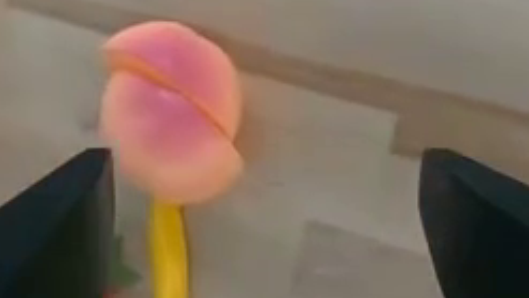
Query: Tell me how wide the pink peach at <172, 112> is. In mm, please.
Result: Approximately 46 millimeters
